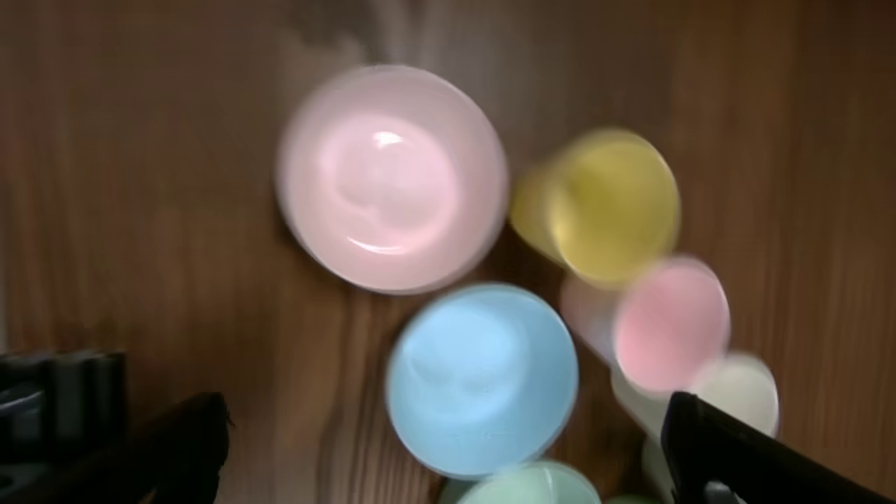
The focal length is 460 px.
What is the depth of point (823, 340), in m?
0.397
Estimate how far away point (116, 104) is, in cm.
25.0
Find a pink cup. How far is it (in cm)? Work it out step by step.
Position in the image: (394, 167)
Edges: (311, 97), (476, 262)
Apparent size = √((476 - 311)² + (262 - 97)²) = 233 px
Real size ≈ 14.8 cm
Distance from the camera = focal length × real size / apparent size = 460 × 14.8 / 233 = 29.2 cm
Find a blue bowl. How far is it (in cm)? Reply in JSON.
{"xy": [483, 366], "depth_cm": 31.9}
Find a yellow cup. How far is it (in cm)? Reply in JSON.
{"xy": [595, 207], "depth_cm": 27.5}
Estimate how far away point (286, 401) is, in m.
0.290
